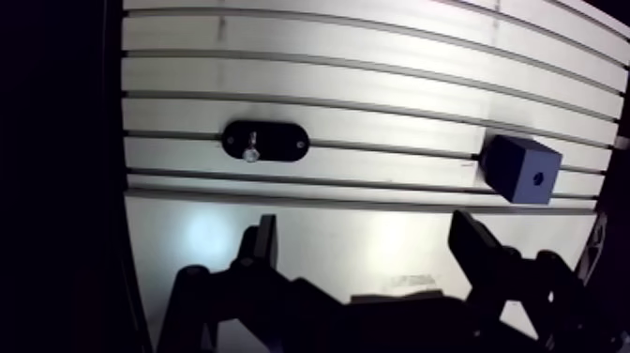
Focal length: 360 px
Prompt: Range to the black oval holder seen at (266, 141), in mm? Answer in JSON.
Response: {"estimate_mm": 419}

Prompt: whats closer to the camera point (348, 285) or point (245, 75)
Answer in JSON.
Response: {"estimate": "point (245, 75)"}

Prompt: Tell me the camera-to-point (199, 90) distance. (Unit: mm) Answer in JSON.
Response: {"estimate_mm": 401}

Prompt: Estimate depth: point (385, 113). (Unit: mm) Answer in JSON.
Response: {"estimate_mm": 430}

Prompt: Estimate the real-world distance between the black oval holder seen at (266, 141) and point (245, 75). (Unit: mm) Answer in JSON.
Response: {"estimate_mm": 81}

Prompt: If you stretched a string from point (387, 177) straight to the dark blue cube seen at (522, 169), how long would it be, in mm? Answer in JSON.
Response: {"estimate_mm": 181}

